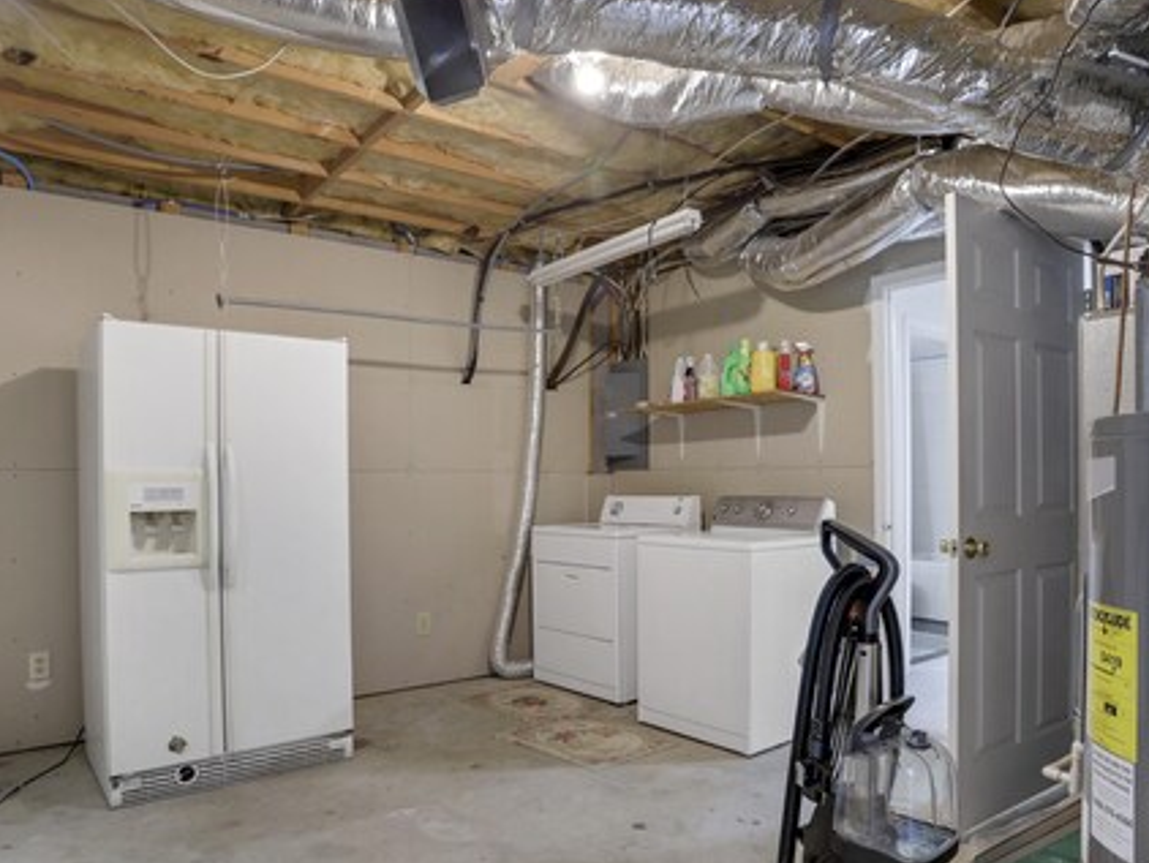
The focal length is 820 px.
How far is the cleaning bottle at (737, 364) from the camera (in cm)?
416.4
